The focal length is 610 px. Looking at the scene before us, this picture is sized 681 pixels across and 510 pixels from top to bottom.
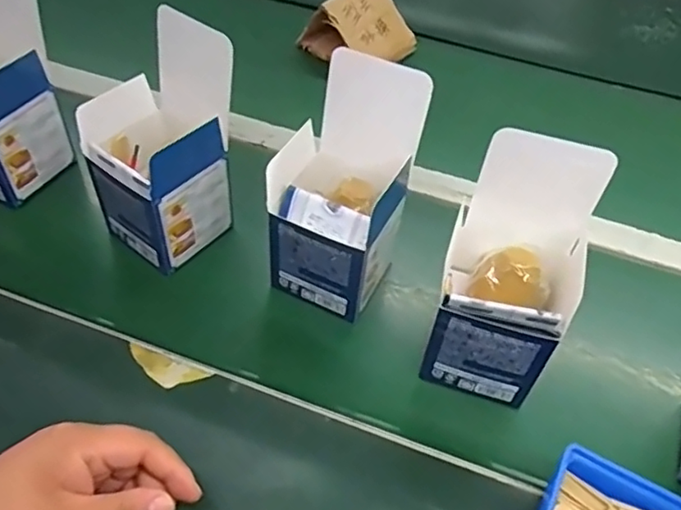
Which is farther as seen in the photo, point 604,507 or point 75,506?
point 604,507

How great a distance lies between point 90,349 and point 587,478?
0.370 m

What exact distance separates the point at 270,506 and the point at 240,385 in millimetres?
89

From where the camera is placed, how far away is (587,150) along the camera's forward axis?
384 mm

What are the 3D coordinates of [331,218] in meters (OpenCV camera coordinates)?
(-0.007, -0.028, 0.464)

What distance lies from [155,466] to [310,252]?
187 mm

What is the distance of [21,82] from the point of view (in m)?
0.515

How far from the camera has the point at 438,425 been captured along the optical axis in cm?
47.2

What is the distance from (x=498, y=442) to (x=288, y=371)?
0.581 feet

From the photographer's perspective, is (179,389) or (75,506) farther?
(179,389)

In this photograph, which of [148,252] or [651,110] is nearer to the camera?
[148,252]

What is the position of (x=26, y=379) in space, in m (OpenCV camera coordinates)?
(-0.245, 0.097, 0.474)

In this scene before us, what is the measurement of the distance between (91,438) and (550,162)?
329 mm

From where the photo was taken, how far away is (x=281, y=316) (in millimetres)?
520

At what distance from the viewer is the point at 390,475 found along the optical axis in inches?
16.44

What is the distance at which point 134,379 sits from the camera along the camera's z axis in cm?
46.0

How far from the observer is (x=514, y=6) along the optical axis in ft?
3.305

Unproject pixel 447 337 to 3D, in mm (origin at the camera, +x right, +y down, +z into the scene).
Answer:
(76, 59, 432)

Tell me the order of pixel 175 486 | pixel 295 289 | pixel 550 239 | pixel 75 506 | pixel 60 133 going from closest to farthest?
pixel 75 506 < pixel 175 486 < pixel 550 239 < pixel 295 289 < pixel 60 133

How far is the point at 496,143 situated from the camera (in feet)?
1.301

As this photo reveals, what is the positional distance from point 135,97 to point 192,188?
9.6 centimetres

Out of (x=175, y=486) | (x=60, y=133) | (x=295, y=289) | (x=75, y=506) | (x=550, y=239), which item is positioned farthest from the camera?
(x=60, y=133)

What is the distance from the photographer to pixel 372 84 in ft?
1.480
